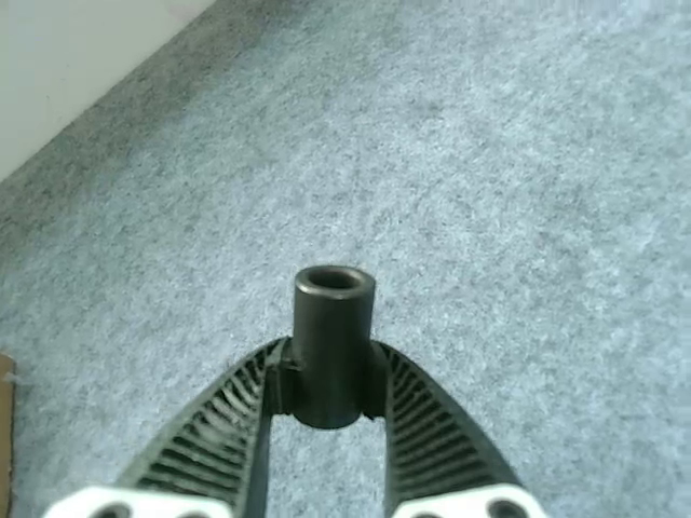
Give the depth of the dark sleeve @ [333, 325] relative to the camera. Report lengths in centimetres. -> 10.3 cm
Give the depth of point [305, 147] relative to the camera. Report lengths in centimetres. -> 27.6 cm
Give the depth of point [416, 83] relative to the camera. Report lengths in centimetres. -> 27.2 cm
